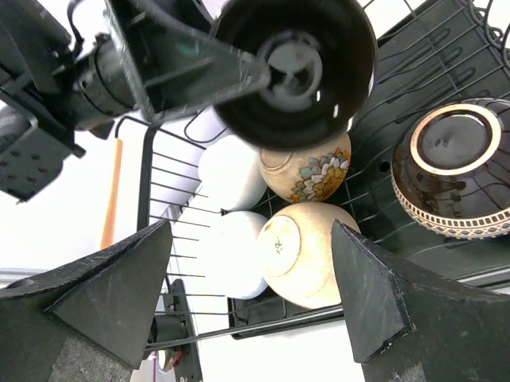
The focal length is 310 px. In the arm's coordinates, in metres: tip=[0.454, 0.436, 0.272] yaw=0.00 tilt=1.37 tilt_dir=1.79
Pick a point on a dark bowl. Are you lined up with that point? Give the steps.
Dark bowl: at (450, 167)
Going straight down, the gripper lands at: (431, 274)
Gap right in the image ~ 0.059 m
Gap up in the image ~ 0.055 m
Image right, in the arm's axes = (cos(yaw), sin(yaw)) = (cos(0.00), sin(0.00)) = (1.000, 0.000)
Image up, in the arm's axes = (-sin(yaw), cos(yaw)) = (0.000, 1.000)
Move = gap right * image right + gap up * image up = 0.059 * (1.000, 0.000) + 0.055 * (0.000, 1.000) = (0.059, 0.055) m
Goal = tip + move = (0.454, 0.436) + (0.059, 0.055) = (0.513, 0.491) m
Length of the move = sqrt(0.059**2 + 0.055**2) = 0.081 m
Lined up (within 0.02 m)? 0.081 >= 0.02, so no
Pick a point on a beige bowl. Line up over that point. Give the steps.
Beige bowl: at (295, 239)
Going straight down, the gripper lands at: (431, 274)
Gap right in the image ~ -0.084 m
Gap up in the image ~ 0.032 m
Image right, in the arm's axes = (cos(yaw), sin(yaw)) = (cos(0.00), sin(0.00)) = (1.000, 0.000)
Image up, in the arm's axes = (-sin(yaw), cos(yaw)) = (0.000, 1.000)
Move = gap right * image right + gap up * image up = -0.084 * (1.000, 0.000) + 0.032 * (0.000, 1.000) = (-0.084, 0.032) m
Goal = tip + move = (0.454, 0.436) + (-0.084, 0.032) = (0.370, 0.468) m
Length of the move = sqrt((-0.084)**2 + 0.032**2) = 0.090 m
Already lined up (within 0.02 m)? 0.090 >= 0.02, so no
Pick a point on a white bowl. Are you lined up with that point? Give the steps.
White bowl: at (229, 256)
Going straight down, the gripper lands at: (431, 274)
Gap right in the image ~ -0.193 m
Gap up in the image ~ 0.030 m
Image right, in the arm's axes = (cos(yaw), sin(yaw)) = (cos(0.00), sin(0.00)) = (1.000, 0.000)
Image up, in the arm's axes = (-sin(yaw), cos(yaw)) = (0.000, 1.000)
Move = gap right * image right + gap up * image up = -0.193 * (1.000, 0.000) + 0.030 * (0.000, 1.000) = (-0.193, 0.030) m
Goal = tip + move = (0.454, 0.436) + (-0.193, 0.030) = (0.261, 0.466) m
Length of the move = sqrt((-0.193)**2 + 0.030**2) = 0.195 m
Lined up (within 0.02 m)? 0.195 >= 0.02, so no
